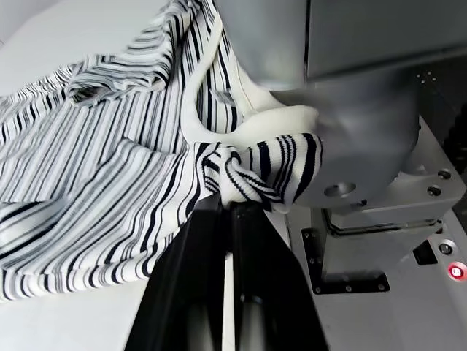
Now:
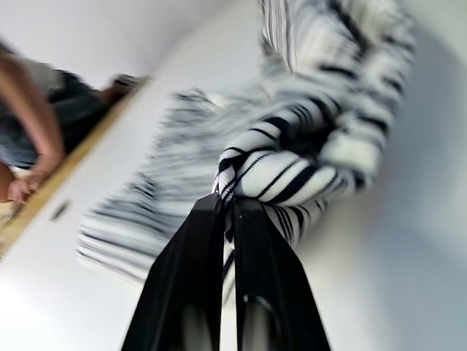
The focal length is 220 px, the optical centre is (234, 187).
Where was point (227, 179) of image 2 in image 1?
moved
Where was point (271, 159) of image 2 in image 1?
moved
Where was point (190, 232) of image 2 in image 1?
on the gripper
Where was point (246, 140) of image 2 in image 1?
moved
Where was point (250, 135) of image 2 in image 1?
moved
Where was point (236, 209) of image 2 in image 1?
on the gripper
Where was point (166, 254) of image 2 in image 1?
on the gripper
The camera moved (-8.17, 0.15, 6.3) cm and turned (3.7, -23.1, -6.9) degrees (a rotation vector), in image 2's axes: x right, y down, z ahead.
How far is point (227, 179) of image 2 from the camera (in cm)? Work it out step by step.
Match in image 1: it moved, so can't triangulate
Depth ~ 8.9 cm
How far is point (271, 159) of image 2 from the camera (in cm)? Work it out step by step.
Match in image 1: it moved, so can't triangulate
Depth ~ 8.8 cm
